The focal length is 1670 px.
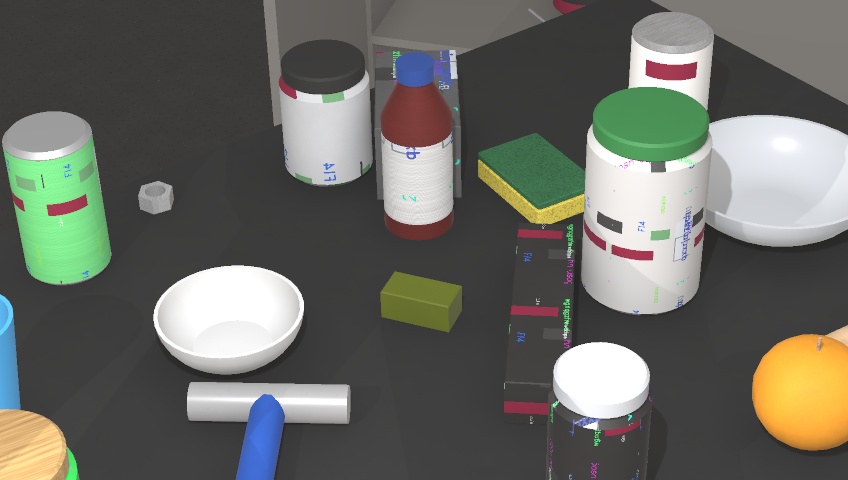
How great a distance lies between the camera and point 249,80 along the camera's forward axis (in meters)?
3.281

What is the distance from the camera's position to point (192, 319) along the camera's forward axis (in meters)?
1.233

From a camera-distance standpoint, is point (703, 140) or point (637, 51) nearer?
point (703, 140)

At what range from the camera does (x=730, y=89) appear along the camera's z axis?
150.8 centimetres

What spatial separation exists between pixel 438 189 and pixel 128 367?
279mm

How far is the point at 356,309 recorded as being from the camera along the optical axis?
1.256m

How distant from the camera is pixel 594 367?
3.368ft

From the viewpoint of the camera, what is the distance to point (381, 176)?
1.361 metres

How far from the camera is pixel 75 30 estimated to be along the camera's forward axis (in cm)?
346.4

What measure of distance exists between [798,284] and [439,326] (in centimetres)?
27.9

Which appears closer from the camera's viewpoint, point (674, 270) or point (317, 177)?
point (674, 270)

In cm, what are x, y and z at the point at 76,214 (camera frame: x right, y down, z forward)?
(-26.1, -1.9, 125.2)

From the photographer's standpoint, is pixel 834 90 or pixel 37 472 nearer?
pixel 37 472

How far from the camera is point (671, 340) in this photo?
1219 millimetres

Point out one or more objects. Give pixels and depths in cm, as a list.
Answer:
- box [538,318]: 118.3 cm
- jar [326,112]: 134.4 cm

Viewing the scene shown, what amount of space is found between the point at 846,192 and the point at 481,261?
30.3 centimetres

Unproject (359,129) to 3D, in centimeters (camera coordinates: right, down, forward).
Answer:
(-5.3, -9.1, 136.9)

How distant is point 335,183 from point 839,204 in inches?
16.16
